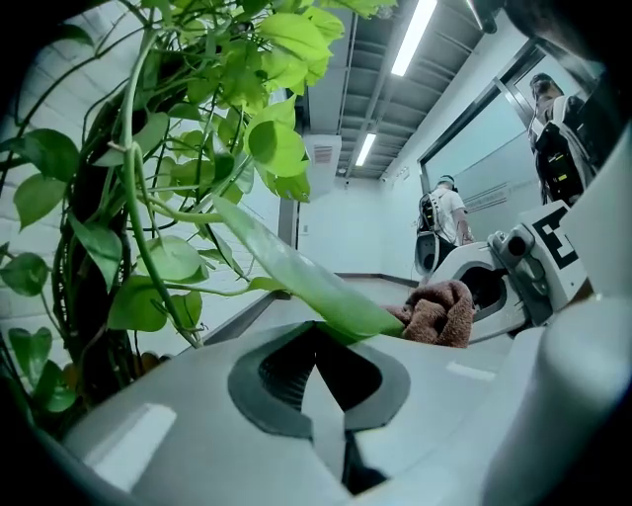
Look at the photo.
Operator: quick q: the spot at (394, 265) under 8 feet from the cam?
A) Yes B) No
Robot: B
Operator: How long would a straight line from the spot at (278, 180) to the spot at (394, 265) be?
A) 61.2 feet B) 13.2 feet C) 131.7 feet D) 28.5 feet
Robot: B
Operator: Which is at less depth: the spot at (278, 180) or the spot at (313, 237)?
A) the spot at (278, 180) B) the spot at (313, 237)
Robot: A
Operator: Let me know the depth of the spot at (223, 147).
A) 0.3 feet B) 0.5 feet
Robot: B
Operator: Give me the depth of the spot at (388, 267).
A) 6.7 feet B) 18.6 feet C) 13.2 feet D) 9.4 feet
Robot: C
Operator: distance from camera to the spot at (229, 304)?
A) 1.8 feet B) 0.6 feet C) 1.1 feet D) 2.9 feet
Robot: D
